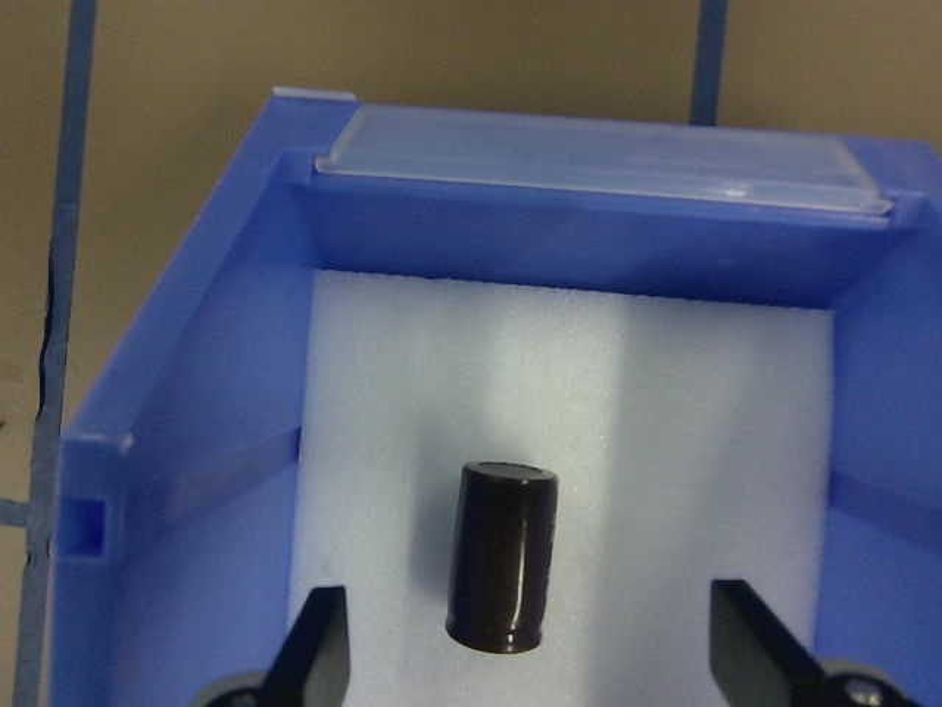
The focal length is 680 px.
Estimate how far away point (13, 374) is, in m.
0.247
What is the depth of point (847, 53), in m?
0.232
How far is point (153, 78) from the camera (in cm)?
24.2
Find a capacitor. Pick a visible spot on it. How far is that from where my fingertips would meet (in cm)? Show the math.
Where the fingertips would meet: pixel (526, 604), depth ≈ 16.0 cm
Capacitor: pixel (505, 556), depth ≈ 19.1 cm
Forward = object depth - fingertip depth = 19.1 - 16.0 = 3.1 cm
Right of the fingertips ≈ -0.4 cm
Down from the fingertips ≈ -0.2 cm
Straight-line distance = sqrt(forward^2 + right^2 + down^2) = sqrt(3.1^2 + (-0.4)^2 + (-0.2)^2) = 3.1 cm
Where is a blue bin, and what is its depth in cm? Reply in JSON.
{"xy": [178, 444], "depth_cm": 14.8}
